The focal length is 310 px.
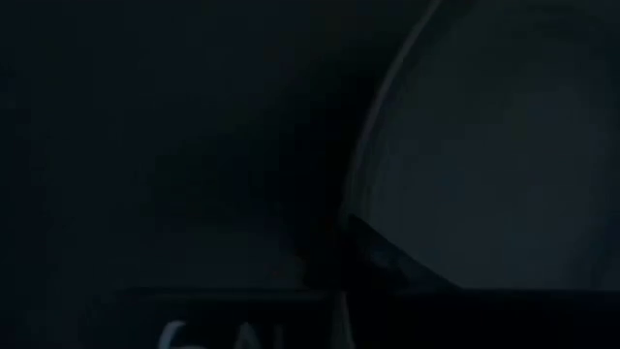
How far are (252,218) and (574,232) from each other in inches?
7.45

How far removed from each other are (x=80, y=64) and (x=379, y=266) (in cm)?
15.2

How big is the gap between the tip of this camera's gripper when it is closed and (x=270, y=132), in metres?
0.072

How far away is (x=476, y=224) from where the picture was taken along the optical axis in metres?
0.166

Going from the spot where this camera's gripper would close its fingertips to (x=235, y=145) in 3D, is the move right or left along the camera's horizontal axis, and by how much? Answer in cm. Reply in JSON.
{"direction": "left", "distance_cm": 4.8}

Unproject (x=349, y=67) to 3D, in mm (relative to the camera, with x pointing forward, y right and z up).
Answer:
(166, 20, 58)

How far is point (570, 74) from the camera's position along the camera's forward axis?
0.166 meters

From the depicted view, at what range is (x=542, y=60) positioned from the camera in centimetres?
16.0

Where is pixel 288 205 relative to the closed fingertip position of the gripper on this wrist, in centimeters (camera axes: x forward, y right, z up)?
(5.5, -2.3, 0.5)

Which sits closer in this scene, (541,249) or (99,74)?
(99,74)

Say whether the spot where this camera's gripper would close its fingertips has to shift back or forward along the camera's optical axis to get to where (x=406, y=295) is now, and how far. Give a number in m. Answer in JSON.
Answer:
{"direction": "back", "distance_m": 0.052}

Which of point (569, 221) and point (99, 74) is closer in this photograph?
point (99, 74)

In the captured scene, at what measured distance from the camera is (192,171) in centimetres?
15.2

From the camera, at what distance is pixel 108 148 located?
14.5cm

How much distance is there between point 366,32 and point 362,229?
121mm

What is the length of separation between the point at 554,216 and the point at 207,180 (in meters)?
0.195

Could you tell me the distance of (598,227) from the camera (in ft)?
0.617

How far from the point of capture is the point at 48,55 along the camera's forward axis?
0.134m

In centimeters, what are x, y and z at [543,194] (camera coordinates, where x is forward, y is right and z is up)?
(17.6, 13.1, -1.0)

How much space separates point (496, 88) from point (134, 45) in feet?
0.574

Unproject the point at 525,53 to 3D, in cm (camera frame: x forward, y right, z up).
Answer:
(15.6, 10.7, 6.2)

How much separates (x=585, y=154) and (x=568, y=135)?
0.018 m

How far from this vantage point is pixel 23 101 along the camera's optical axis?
13.3 centimetres

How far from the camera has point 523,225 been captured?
0.175m
